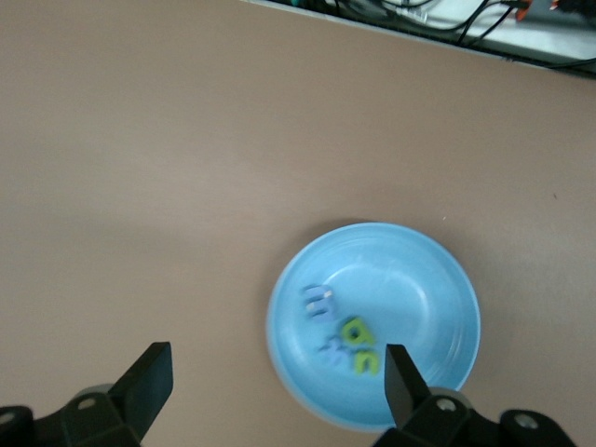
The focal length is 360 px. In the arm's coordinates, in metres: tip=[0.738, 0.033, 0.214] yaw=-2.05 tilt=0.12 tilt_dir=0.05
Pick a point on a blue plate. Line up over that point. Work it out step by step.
Blue plate: pixel (369, 286)
Where the gripper would land: (303, 292)
Error right in the picture ≈ 0.066 m
Error up in the picture ≈ 0.005 m
Picture right, in the arm's axes = (cos(yaw), sin(yaw)) = (cos(-2.05), sin(-2.05)) = (-0.461, -0.887)
Picture up, in the arm's axes = (-sin(yaw), cos(yaw)) = (0.887, -0.461)
Move = error right × picture right + error up × picture up = 0.066 × (-0.461, -0.887) + 0.005 × (0.887, -0.461) = (-0.026, -0.061) m
New position = tip + move = (0.738, 0.033) + (-0.026, -0.061) = (0.712, -0.028) m
Length of the move = √((-0.026)² + (-0.061)²) = 0.066 m
Lined up already (within 0.02 m)? 0.066 ≥ 0.02, so no
